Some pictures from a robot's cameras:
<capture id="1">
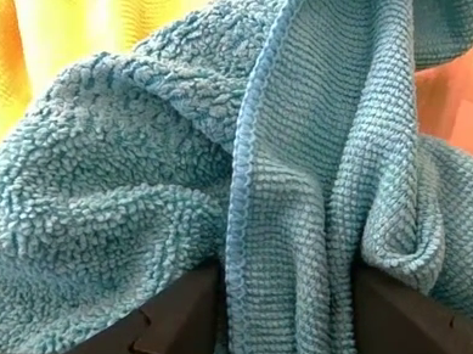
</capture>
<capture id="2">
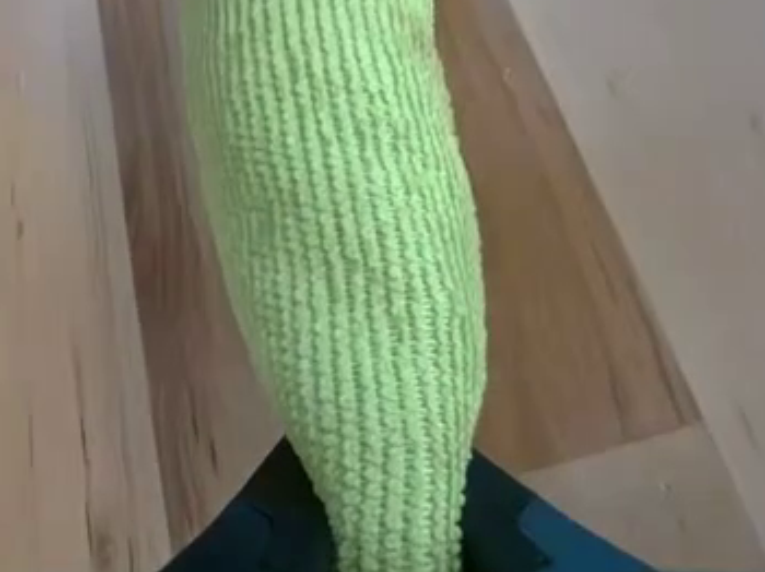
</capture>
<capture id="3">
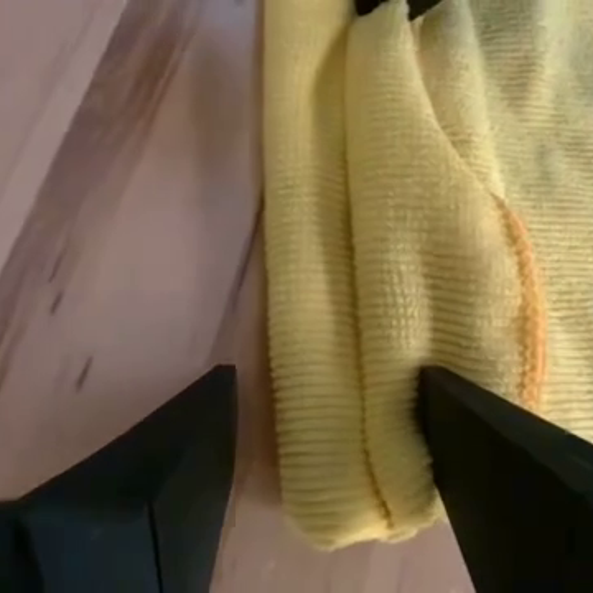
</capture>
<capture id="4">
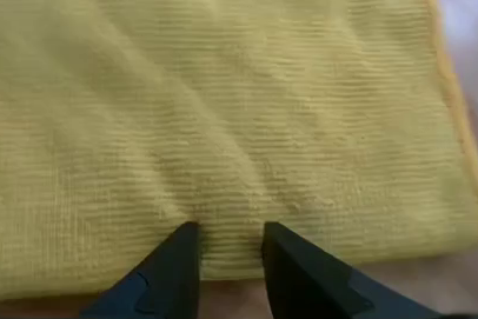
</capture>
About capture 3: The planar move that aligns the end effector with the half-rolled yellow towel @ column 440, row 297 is 2.3 centimeters right and 1.8 centimeters up.
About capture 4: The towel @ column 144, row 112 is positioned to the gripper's left.
